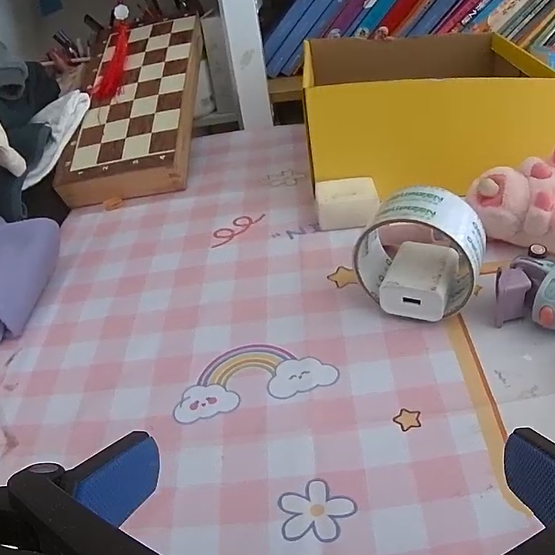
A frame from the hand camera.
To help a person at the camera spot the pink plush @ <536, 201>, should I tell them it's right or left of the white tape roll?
right
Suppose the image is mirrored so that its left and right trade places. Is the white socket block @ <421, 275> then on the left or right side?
left
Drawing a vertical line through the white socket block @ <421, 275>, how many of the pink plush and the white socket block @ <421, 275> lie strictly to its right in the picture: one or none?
one
